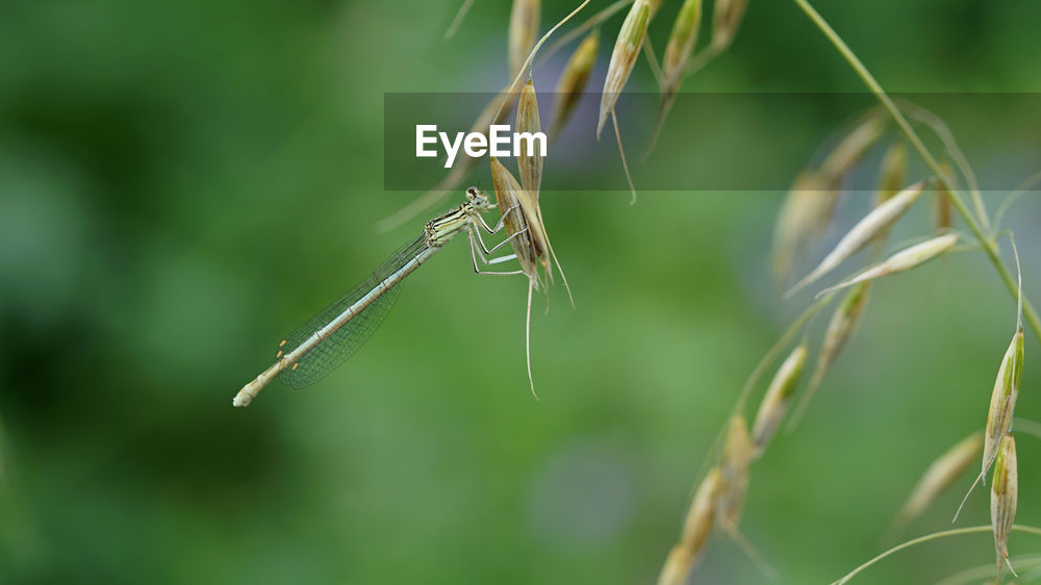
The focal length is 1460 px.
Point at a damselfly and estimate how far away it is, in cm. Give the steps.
Position in the image: (376, 300)
Edge pixels: (232, 404), (493, 206)
Size in the image = √((493 − 232)² + (404 − 206)²) = 328 px
True size ≈ 4.5 cm
Depth = focal length × true size / size in the image = 1460 × 4.5 / 328 = 20.0 cm
